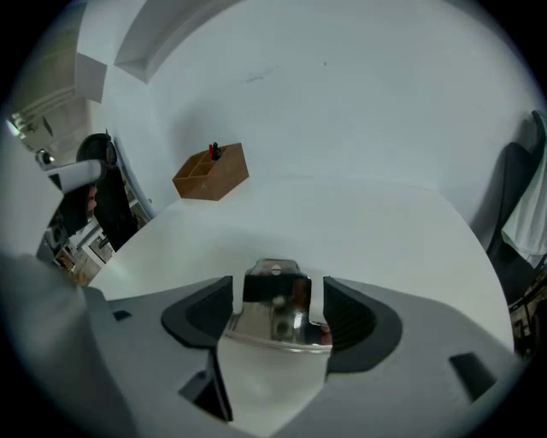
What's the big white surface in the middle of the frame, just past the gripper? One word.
Table
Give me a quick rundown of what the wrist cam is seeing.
A fisheye view over a mostly empty white table against a white wall, with the gripper's fingers at the bottom of the frame. A brown compartmented organizer holding a few small items sits toward the back left. There's dark clutter off the left side of the table and a dark chair-like shape with pale cloth at the right edge.
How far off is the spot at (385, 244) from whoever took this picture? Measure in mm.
164
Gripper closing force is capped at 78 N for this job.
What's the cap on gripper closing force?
78 N
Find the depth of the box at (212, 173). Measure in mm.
293
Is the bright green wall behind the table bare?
The wall is white, not green.
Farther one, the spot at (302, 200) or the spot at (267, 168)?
spot at (267, 168)
